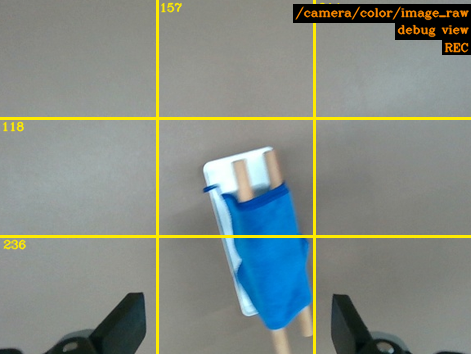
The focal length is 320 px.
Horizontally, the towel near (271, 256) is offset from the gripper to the right.
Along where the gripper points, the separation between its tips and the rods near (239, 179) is eighteen centimetres.
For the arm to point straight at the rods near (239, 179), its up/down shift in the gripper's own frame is six centimetres up.
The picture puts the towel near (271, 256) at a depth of thirty-six centimetres.
